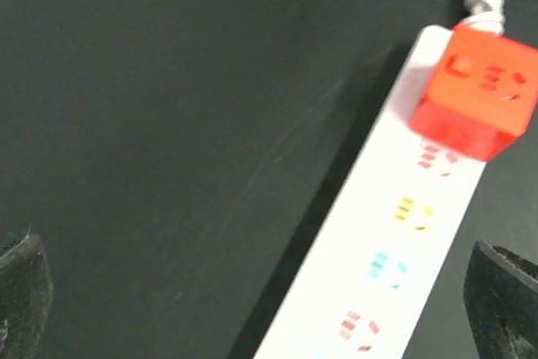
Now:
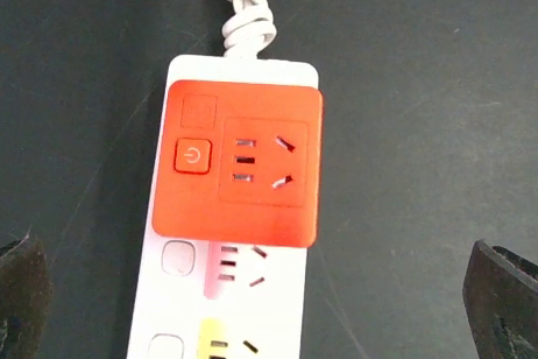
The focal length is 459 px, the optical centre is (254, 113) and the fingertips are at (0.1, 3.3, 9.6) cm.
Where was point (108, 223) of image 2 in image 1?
[341, 112]
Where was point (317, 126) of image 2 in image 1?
out of view
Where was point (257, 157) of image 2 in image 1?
[499, 79]
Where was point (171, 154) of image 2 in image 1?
[448, 60]
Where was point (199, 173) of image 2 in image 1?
[462, 75]
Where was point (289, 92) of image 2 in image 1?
[530, 51]
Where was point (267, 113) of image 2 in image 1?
[513, 58]
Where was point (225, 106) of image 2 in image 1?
[488, 46]
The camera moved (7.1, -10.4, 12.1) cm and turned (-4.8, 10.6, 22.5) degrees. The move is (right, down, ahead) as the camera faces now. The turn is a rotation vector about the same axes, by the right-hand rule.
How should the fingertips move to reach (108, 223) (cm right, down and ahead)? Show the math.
Same point in image 1: (341, 112)
Lens distortion: small
Corrected for the turn = (341, 112) rotated by (4.8, -10.6, -22.5) degrees = (243, 58)
Disparity in y = 58 - 223 = -165 px
Pixels from centre = 58 - 113 = -55 px
Depth = (focal length * move down - pixels from centre * move ahead) / disparity = (459 * (-10.4) - (-55) * 12.1) / (-165) = (-4773.6 - (-665.5)) / (-165) = -4108.1 / (-165) = 24.9 cm
Right of the camera = (x - centre x) * depth / focal length = (108 - 254) * 24.9 / 459 = -7.9 cm
Down from the camera = (y - centre y) * depth / focal length = (223 - 113) * 24.9 / 459 = 6.0 cm
Offset = (right, down, depth) - fingertips = (-7.9, 6.0, 24.9) - (0.1, 3.3, 9.6) = (-8.0, 2.7, 15.3) cm
Would closing now pinch that exact spot? no
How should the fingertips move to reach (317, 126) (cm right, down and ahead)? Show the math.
Same point in image 1: out of view, so can't triangulate
Estimated depth: about 16.8 cm
Right of the camera = (x - centre x) * depth / focal length = (317 - 254) * 16.8 / 459 = 2.3 cm
Down from the camera = (y - centre y) * depth / focal length = (126 - 113) * 16.8 / 459 = 0.5 cm
Offset = (right, down, depth) - fingertips = (2.3, 0.5, 16.8) - (0.1, 3.3, 9.6) = (2.2, -2.8, 7.2) cm
Would closing now pinch that exact spot? no
